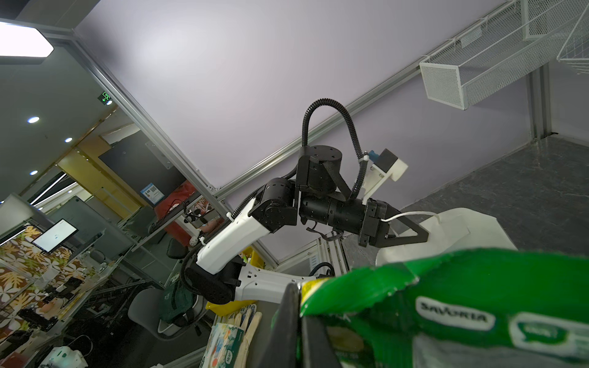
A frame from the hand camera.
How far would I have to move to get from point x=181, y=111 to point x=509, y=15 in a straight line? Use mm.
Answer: ~906 mm.
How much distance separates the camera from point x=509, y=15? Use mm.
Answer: ~515 mm.
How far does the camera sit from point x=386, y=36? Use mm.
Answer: ~550 mm.
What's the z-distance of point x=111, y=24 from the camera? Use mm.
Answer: ~527 mm.
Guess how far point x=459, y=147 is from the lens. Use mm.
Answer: ~679 mm.
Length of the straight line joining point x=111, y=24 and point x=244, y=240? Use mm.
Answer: ~623 mm.
